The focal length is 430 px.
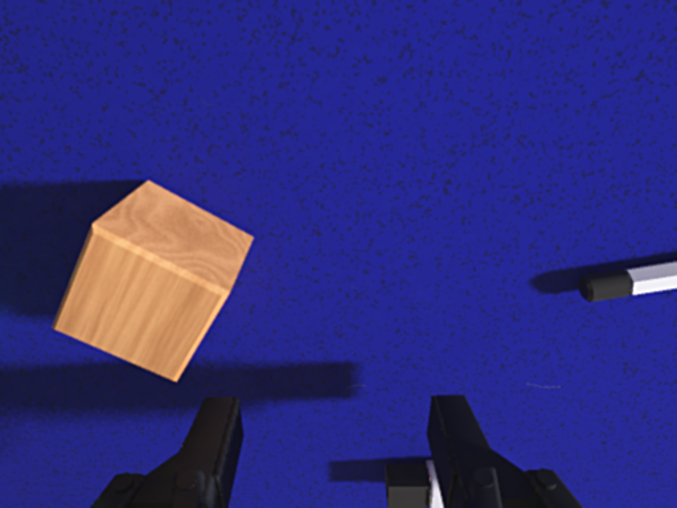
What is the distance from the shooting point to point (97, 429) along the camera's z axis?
0.163 metres

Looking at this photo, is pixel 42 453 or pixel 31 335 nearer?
pixel 31 335

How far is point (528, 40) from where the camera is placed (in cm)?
10.2

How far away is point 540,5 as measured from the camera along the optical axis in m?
0.099

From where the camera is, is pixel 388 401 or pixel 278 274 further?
pixel 388 401

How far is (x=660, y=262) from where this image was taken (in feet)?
0.423

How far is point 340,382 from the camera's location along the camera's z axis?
152 mm

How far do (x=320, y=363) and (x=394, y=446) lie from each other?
0.049 m

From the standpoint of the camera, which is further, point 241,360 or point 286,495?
point 286,495

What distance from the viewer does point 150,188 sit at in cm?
11.5

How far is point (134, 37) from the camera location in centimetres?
10.3

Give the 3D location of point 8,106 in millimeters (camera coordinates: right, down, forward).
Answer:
(-84, -37, 110)

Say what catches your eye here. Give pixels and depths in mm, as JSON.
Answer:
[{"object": "cube", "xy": [152, 279], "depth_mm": 96}]

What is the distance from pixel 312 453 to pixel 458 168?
12.0cm

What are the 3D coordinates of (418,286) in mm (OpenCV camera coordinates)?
(25, 10, 134)

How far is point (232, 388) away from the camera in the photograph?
0.503 feet

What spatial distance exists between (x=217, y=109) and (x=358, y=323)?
7.6 centimetres

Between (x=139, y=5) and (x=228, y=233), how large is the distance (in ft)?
0.187
